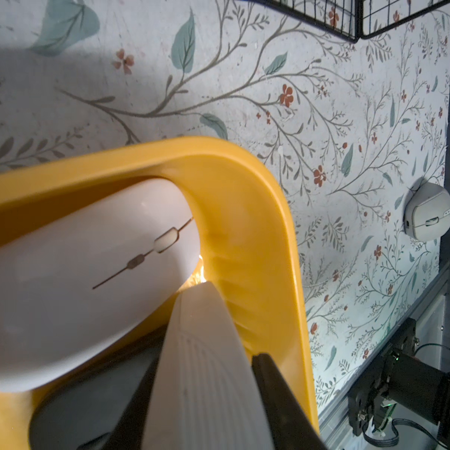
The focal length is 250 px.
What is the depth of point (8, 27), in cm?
9.9
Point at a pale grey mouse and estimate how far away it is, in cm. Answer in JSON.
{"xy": [429, 212], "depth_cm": 33.5}
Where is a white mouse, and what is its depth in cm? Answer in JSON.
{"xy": [51, 296], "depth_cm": 9.5}
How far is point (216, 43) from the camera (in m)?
0.152
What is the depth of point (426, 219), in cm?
33.7
